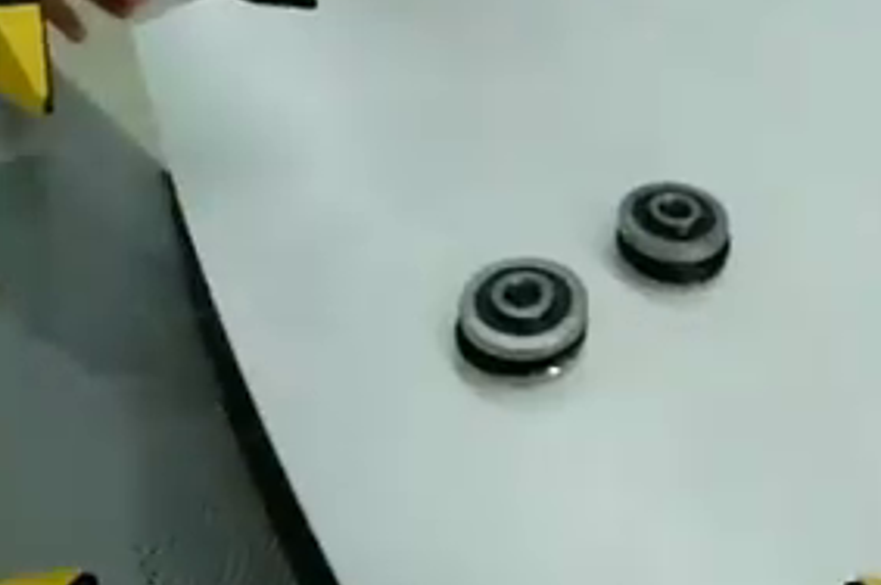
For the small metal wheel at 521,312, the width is 1.6 inches.
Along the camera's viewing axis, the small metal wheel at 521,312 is 8.0 inches out.
